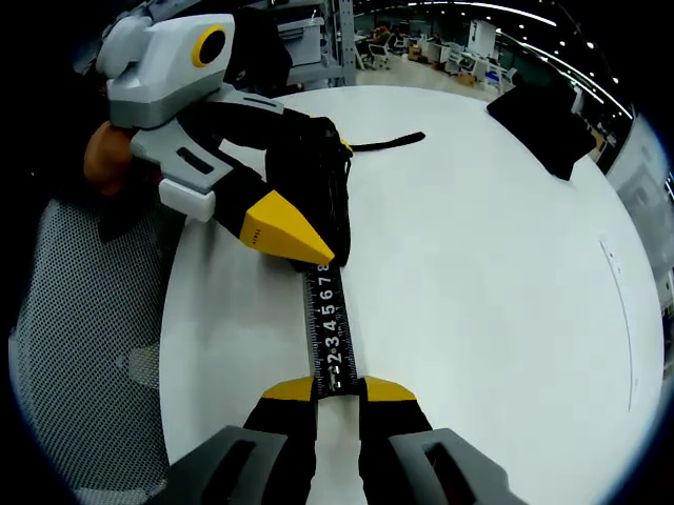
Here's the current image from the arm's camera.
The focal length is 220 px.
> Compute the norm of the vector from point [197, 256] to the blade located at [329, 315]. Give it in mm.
around 144 mm
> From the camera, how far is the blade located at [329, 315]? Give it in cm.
around 12 cm
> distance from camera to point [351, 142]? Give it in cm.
around 24 cm
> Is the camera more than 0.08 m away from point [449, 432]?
no
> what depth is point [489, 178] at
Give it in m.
around 0.20 m
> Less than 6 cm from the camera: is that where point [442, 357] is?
no
